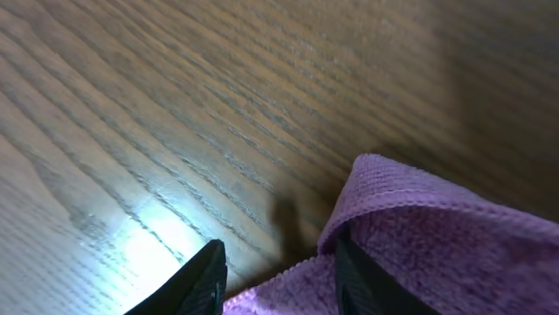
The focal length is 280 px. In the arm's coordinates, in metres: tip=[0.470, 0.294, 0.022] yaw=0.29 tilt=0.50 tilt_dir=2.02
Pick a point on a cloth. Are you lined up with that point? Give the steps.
Cloth: pixel (419, 254)
Going straight down, the gripper lands at: (282, 241)
Offset right in the picture ≈ 0.054 m
Offset up in the picture ≈ -0.001 m
Picture right, in the arm's axes = (cos(yaw), sin(yaw)) = (cos(0.29), sin(0.29)) = (0.958, 0.286)
Picture up, in the arm's axes = (-sin(yaw), cos(yaw)) = (-0.286, 0.958)
Move = offset right × picture right + offset up × picture up = 0.054 × (0.958, 0.286) + (-0.001) × (-0.286, 0.958) = (0.052, 0.014) m
Target = tip + move = (0.470, 0.294) + (0.052, 0.014) = (0.522, 0.308) m
Distance to move = √(0.052² + 0.014²) = 0.054 m
Lined up (within 0.02 m)? 0.054 ≥ 0.02, so no
